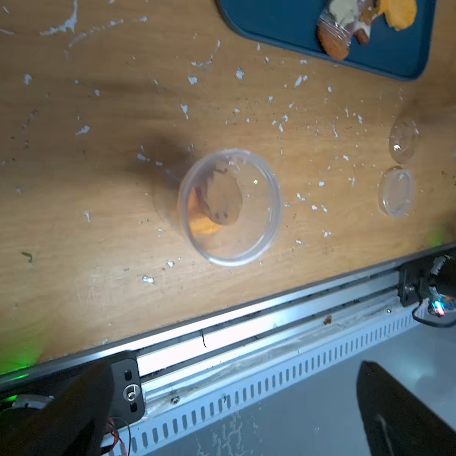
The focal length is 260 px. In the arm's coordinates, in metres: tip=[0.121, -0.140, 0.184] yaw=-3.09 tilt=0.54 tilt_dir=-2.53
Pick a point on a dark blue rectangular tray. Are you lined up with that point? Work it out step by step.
Dark blue rectangular tray: at (276, 22)
Going straight down, the gripper lands at: (148, 253)
Error right in the image ≈ 0.136 m
Error up in the image ≈ 0.212 m
Image right, in the arm's axes = (cos(yaw), sin(yaw)) = (cos(-3.09), sin(-3.09)) = (-0.999, -0.052)
Image up, in the arm's axes = (-sin(yaw), cos(yaw)) = (0.052, -0.999)
Move = error right * image right + error up * image up = 0.136 * (-0.999, -0.052) + 0.212 * (0.052, -0.999) = (-0.125, -0.219) m
Goal = tip + move = (0.121, -0.140) + (-0.125, -0.219) = (-0.004, -0.359) m
Length of the move = sqrt((-0.125)^2 + (-0.219)^2) = 0.252 m
Lined up (within 0.02 m)? 0.252 >= 0.02, so no
